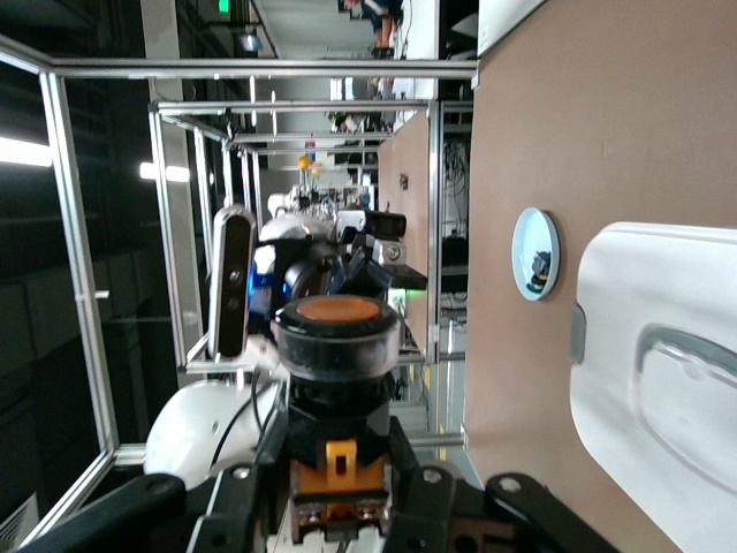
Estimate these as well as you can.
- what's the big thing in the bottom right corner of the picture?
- it looks like a white plastic bin or lid with rounded corners and grey handles.
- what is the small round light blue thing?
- it's a shallow dish or plate with a small dark object in it.
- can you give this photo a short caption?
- a sideways view from a robot's wrist in a lab, with metal frames and a brown tabletop.
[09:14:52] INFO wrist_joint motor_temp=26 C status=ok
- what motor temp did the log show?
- the log showed a motor temp of 26 C.
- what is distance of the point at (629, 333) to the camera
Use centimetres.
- about 37.9 cm
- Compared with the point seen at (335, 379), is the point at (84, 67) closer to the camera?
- nope
